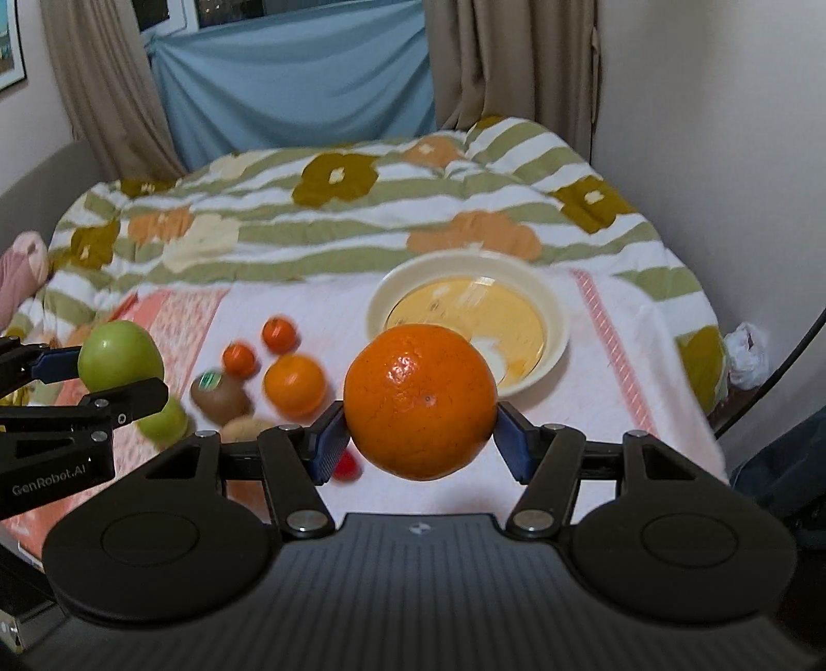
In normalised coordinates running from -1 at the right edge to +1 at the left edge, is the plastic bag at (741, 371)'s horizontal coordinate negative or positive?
negative
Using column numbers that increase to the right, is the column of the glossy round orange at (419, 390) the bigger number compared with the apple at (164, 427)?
yes
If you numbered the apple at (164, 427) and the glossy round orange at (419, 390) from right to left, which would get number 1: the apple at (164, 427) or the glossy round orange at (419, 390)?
the glossy round orange
